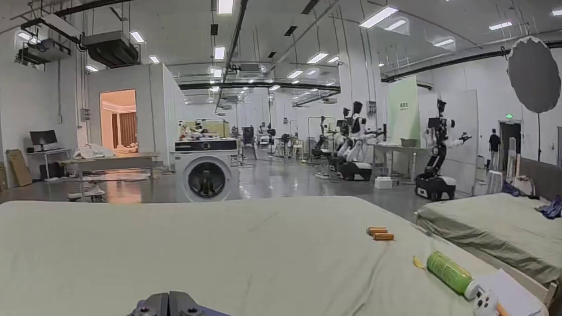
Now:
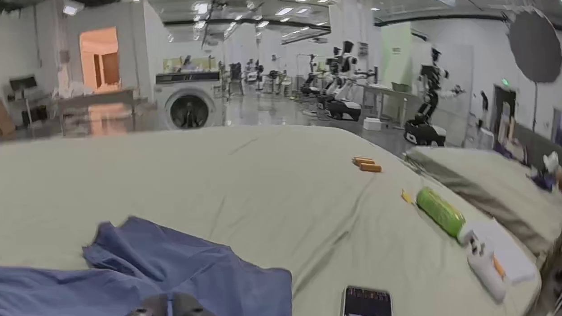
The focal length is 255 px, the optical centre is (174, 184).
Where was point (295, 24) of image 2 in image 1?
[305, 85]
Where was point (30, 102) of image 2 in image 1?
[49, 156]
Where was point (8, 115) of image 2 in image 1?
[26, 166]
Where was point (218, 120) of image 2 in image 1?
[235, 189]
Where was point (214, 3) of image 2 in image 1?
[228, 68]
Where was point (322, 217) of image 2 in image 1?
[341, 291]
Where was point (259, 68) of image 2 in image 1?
[271, 132]
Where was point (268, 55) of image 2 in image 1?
[280, 118]
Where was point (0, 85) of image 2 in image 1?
[21, 136]
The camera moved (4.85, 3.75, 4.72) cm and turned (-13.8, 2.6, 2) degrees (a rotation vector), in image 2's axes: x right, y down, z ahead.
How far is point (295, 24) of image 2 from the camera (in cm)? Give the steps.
Same point in image 1: (305, 85)
Lens distortion: too large to triangulate
Depth ≈ 649.8 cm
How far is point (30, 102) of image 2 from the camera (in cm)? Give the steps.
Same point in image 1: (49, 156)
Lens distortion: too large to triangulate
Depth ≈ 558.6 cm
